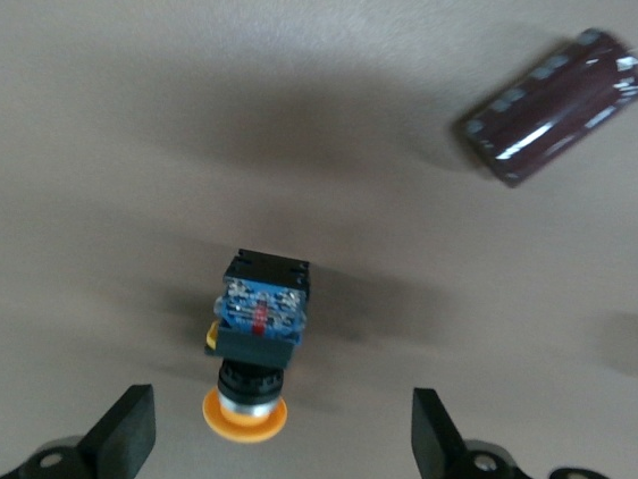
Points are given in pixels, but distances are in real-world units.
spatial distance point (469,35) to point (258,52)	79 mm
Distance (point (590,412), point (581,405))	7 mm
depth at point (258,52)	167 mm
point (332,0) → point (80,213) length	139 mm
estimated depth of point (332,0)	159 mm
